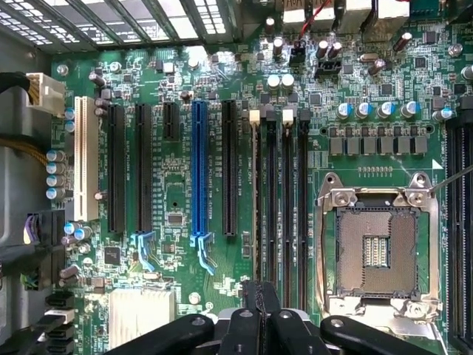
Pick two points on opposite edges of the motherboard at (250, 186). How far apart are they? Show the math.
True span ≈ 27.7 cm
Edge pixels: (50, 187), (461, 186)
Span in the image = √((461 − 50)² + (187 − 186)²) = 411 px
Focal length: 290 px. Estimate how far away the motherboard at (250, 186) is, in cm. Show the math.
Depth = focal length × true span / span in the image = 290 × 27.7 / 411 = 19.5 cm
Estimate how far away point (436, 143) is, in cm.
18.5
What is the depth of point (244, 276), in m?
0.199
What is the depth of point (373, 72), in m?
0.186
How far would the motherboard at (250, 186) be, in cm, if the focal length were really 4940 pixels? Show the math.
Depth = focal length × true span / span in the image = 4940 × 27.7 / 411 = 332.9 cm
